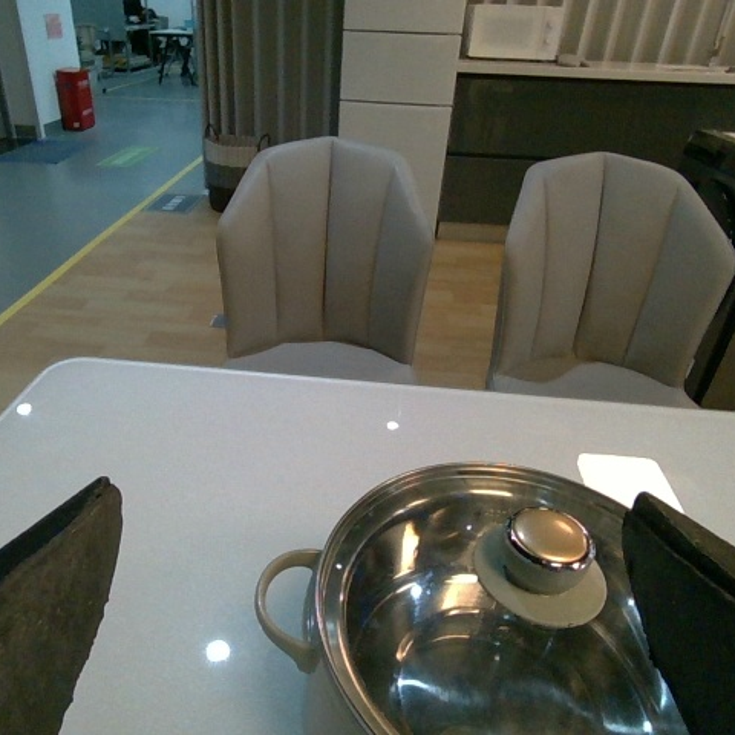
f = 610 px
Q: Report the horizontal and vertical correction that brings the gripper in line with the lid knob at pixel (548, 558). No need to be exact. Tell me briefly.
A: You'd go 11 centimeters to the right and 17 centimeters down.
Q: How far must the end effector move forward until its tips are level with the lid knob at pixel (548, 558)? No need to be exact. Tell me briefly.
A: Around 14 centimeters forward.
